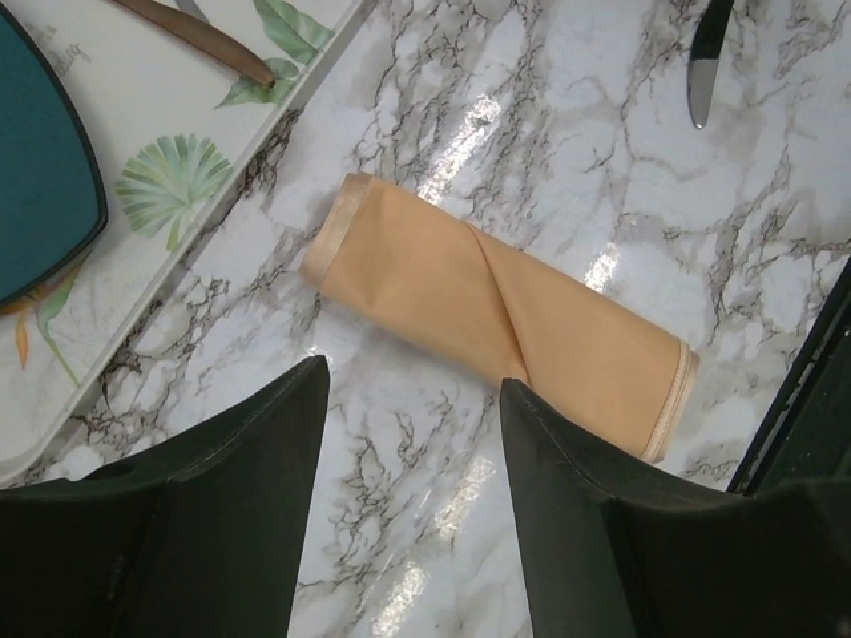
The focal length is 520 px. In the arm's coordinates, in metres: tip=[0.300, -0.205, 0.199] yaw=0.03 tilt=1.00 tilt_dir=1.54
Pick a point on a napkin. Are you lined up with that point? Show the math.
Napkin: pixel (442, 285)
Going straight down, the gripper lands at: (390, 391)
Error right in the image ≈ 0.030 m
Error up in the image ≈ 0.063 m
Image right, in the arm's axes = (cos(yaw), sin(yaw)) = (cos(0.03), sin(0.03)) = (1.000, 0.030)
Image up, in the arm's axes = (-sin(yaw), cos(yaw)) = (-0.030, 1.000)
Move = error right · image right + error up · image up = 0.030 · (1.000, 0.030) + 0.063 · (-0.030, 1.000) = (0.028, 0.064) m
Goal = tip + move = (0.300, -0.205) + (0.028, 0.064) = (0.328, -0.141) m
Length of the move = √(0.028² + 0.064²) = 0.070 m
Lined up (within 0.02 m)? 0.070 ≥ 0.02, so no
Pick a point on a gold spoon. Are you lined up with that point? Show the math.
Gold spoon: pixel (181, 25)
Going straight down, the gripper lands at: (390, 391)
Error right in the image ≈ -0.130 m
Error up in the image ≈ 0.222 m
Image right, in the arm's axes = (cos(yaw), sin(yaw)) = (cos(0.03), sin(0.03)) = (1.000, 0.030)
Image up, in the arm's axes = (-sin(yaw), cos(yaw)) = (-0.030, 1.000)
Move = error right · image right + error up · image up = -0.130 · (1.000, 0.030) + 0.222 · (-0.030, 1.000) = (-0.137, 0.218) m
Goal = tip + move = (0.300, -0.205) + (-0.137, 0.218) = (0.163, 0.013) m
Length of the move = √((-0.137)² + 0.218²) = 0.257 m
Lined up (within 0.02 m)? 0.257 ≥ 0.02, so no
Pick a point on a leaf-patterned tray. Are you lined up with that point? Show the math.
Leaf-patterned tray: pixel (176, 125)
Going straight down, the gripper lands at: (390, 391)
Error right in the image ≈ -0.133 m
Error up in the image ≈ 0.162 m
Image right, in the arm's axes = (cos(yaw), sin(yaw)) = (cos(0.03), sin(0.03)) = (1.000, 0.030)
Image up, in the arm's axes = (-sin(yaw), cos(yaw)) = (-0.030, 1.000)
Move = error right · image right + error up · image up = -0.133 · (1.000, 0.030) + 0.162 · (-0.030, 1.000) = (-0.138, 0.158) m
Goal = tip + move = (0.300, -0.205) + (-0.138, 0.158) = (0.162, -0.047) m
Length of the move = √((-0.138)² + 0.158²) = 0.210 m
Lined up (within 0.02 m)? 0.210 ≥ 0.02, so no
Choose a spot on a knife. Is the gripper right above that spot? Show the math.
Knife: pixel (708, 43)
Going straight down, the gripper lands at: (390, 391)
Error right in the image ≈ 0.227 m
Error up in the image ≈ 0.249 m
Image right, in the arm's axes = (cos(yaw), sin(yaw)) = (cos(0.03), sin(0.03)) = (1.000, 0.030)
Image up, in the arm's axes = (-sin(yaw), cos(yaw)) = (-0.030, 1.000)
Move = error right · image right + error up · image up = 0.227 · (1.000, 0.030) + 0.249 · (-0.030, 1.000) = (0.220, 0.256) m
Goal = tip + move = (0.300, -0.205) + (0.220, 0.256) = (0.520, 0.051) m
Length of the move = √(0.220² + 0.256²) = 0.338 m
Lined up (within 0.02 m)? 0.338 ≥ 0.02, so no
